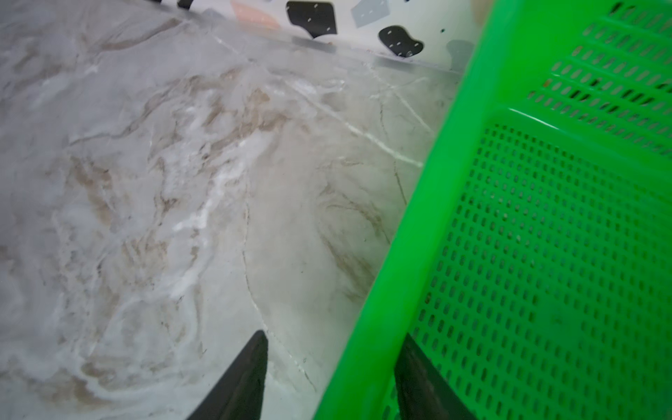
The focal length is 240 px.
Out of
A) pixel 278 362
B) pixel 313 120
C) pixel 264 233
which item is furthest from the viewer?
pixel 313 120

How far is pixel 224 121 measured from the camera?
0.212 metres

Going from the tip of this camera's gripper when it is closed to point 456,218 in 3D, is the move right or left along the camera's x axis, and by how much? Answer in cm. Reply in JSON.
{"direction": "right", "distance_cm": 8.8}

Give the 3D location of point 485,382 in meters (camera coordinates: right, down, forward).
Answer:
(0.091, 0.095, 0.138)

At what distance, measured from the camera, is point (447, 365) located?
140 millimetres

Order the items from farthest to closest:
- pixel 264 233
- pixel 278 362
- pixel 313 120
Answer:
pixel 313 120 → pixel 264 233 → pixel 278 362

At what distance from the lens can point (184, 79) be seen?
0.227m

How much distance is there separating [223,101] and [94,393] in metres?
0.218

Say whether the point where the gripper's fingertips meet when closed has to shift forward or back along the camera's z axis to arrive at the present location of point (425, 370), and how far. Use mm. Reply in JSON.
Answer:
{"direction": "back", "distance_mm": 24}

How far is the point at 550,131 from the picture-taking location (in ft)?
0.613

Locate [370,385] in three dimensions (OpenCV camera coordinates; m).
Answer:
(0.012, 0.051, 0.073)

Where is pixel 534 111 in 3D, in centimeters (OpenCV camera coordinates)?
(16.1, -7.1, 18.5)

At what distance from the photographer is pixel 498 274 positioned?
0.156 metres

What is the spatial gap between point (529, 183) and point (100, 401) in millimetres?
320

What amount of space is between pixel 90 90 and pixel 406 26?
1.015ft

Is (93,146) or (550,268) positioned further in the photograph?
(93,146)

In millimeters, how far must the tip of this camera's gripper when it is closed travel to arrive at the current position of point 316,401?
82

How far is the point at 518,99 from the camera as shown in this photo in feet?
0.599

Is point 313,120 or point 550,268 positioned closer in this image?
point 550,268

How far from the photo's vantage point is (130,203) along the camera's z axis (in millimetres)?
185

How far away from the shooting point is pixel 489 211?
0.559ft

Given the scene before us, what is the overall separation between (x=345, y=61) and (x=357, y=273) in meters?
0.196

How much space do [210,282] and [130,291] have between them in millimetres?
55

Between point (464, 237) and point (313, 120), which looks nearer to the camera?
point (464, 237)

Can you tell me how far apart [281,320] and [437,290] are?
0.106m

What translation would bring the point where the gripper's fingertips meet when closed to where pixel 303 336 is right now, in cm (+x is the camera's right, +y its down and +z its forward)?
(-1.9, 3.0, 6.4)

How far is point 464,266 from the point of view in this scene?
0.157m
